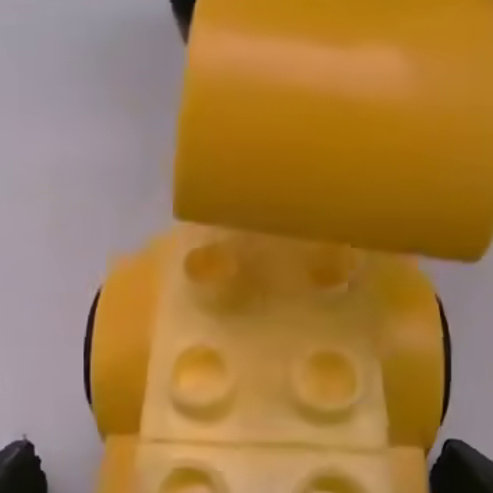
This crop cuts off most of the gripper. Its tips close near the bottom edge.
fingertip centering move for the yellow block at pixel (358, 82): right 1.2 cm and up 6.7 cm
